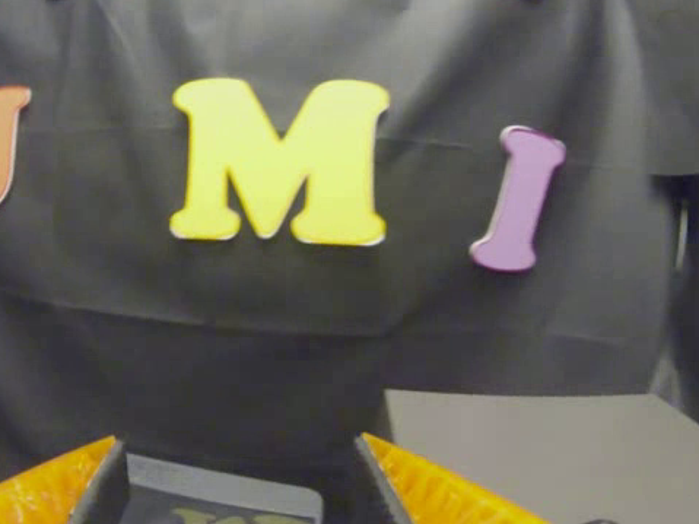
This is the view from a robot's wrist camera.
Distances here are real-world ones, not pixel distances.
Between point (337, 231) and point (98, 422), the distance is 0.412 m.
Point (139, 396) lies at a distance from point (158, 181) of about 0.293 m.
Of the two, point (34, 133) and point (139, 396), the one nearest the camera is point (34, 133).
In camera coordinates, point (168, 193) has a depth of 0.452 m.
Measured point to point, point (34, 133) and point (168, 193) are 0.192 m apart.
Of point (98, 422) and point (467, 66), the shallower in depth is point (467, 66).
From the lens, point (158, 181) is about 0.449 m away.
